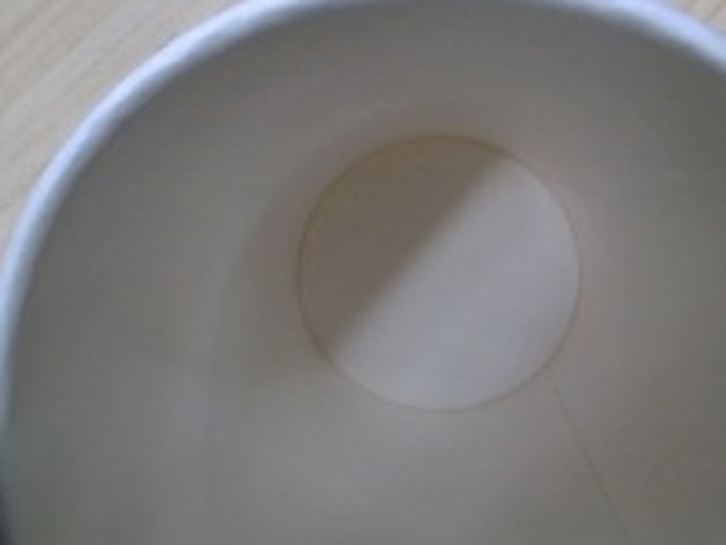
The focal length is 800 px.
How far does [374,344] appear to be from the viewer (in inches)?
6.55

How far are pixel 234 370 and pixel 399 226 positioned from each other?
0.205 ft

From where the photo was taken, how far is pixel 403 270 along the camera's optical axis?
6.57 inches

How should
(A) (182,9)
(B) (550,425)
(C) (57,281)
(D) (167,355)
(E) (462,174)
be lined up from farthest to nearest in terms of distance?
(A) (182,9), (E) (462,174), (B) (550,425), (D) (167,355), (C) (57,281)

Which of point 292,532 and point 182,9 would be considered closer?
point 292,532

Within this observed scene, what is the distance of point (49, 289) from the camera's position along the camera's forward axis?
69mm

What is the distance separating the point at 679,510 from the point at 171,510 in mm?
57

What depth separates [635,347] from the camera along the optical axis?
0.112 metres

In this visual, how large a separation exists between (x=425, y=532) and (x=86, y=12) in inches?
5.75

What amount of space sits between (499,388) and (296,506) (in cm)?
6.7

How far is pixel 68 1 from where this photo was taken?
190mm

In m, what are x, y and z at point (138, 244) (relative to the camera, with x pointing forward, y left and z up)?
(0.079, 0.023, 0.003)

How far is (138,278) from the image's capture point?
0.082m

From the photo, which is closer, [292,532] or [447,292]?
[292,532]

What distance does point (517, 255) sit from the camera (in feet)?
0.526

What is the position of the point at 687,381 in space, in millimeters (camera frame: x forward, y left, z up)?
(95, -38, -13)

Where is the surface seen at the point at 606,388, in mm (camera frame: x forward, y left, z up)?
(118, -35, -17)

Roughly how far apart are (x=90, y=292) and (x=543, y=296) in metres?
0.104

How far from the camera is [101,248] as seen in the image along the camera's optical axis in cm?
7.4

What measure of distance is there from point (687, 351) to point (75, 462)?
0.070 metres

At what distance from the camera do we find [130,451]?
87 mm

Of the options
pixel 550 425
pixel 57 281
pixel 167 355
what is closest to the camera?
pixel 57 281

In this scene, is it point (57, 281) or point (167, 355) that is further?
point (167, 355)
